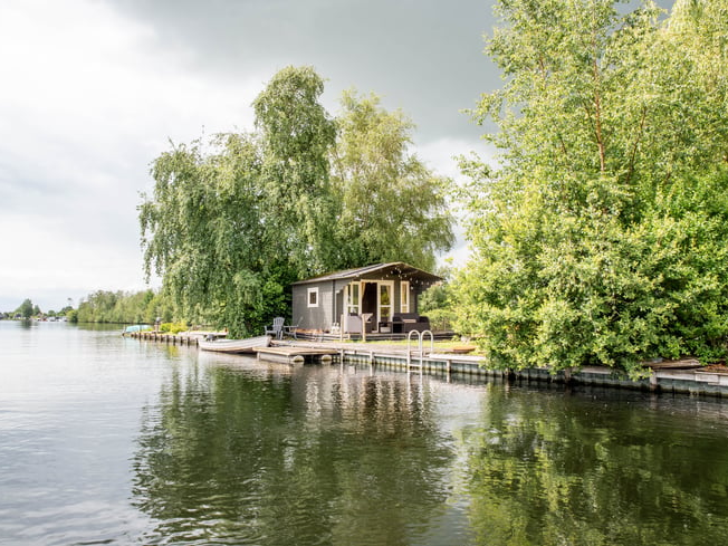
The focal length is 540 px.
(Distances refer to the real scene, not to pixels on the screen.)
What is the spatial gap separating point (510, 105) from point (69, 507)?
17.7m

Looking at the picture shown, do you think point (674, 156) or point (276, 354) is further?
point (276, 354)

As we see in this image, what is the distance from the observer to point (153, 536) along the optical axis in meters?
5.84

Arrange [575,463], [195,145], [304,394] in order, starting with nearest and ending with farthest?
[575,463] → [304,394] → [195,145]

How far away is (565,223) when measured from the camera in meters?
14.9

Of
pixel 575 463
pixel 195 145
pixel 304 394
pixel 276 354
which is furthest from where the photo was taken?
pixel 195 145

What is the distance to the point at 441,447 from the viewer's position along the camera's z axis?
9.57 m

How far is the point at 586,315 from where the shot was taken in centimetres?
1425

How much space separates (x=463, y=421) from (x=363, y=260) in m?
24.3

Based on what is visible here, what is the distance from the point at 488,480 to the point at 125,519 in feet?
15.8

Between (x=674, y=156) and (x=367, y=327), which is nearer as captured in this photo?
(x=674, y=156)

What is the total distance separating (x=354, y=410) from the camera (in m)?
13.0

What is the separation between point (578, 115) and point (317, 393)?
37.0 ft

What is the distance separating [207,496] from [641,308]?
39.3 feet

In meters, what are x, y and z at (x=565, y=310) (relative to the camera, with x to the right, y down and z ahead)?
(5.22, 0.98, 14.25)

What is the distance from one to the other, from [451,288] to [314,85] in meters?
20.7

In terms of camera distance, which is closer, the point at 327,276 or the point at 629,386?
the point at 629,386

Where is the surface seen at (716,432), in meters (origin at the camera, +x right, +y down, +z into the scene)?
(6.63, 3.01, 10.45)

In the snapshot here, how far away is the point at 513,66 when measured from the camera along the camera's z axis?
64.7 ft

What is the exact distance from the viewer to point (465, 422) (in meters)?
11.5

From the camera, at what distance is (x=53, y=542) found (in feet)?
18.8

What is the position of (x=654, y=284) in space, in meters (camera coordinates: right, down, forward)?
(7.42, 0.28, 14.10)

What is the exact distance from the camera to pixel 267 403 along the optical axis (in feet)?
46.3
